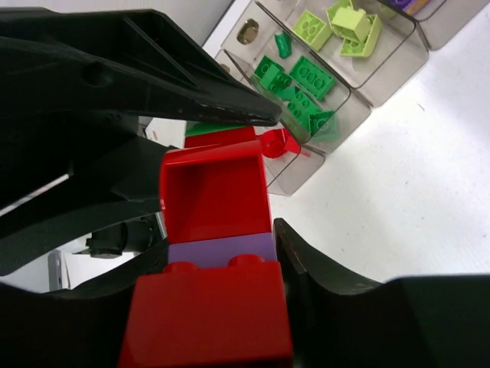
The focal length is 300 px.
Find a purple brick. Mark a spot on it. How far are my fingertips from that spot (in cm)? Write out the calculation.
Where the fingertips would meet: at (235, 225), depth ≈ 14.9 cm
Purple brick: at (204, 253), depth ≈ 9.2 cm
Ahead = object depth − fingertip depth = 9.2 − 14.9 = -5.7 cm
Right of the fingertips ≈ -0.7 cm
Down from the fingertips ≈ 0.1 cm
Distance = √(ahead² + right² + down²) = √((-5.7)² + (-0.7)² + 0.1²) = 5.7 cm
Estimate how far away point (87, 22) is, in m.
0.112
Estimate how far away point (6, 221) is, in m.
0.114
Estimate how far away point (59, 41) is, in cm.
10.3
